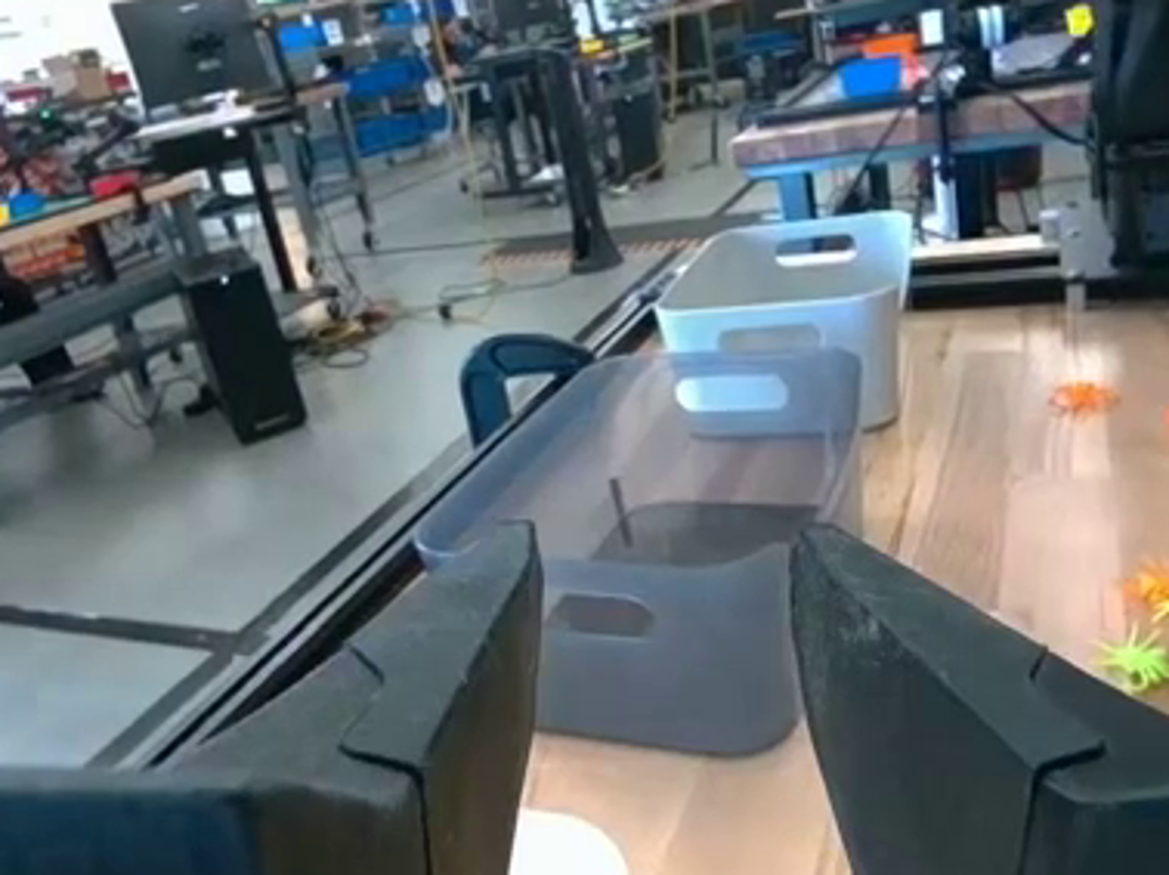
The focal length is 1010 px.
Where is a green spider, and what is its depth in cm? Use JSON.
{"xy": [1139, 666], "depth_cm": 34.6}
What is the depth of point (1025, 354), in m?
0.62
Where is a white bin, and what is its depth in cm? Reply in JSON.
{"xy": [821, 267], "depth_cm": 71.0}
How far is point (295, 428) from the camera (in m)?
3.48
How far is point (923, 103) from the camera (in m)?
1.62
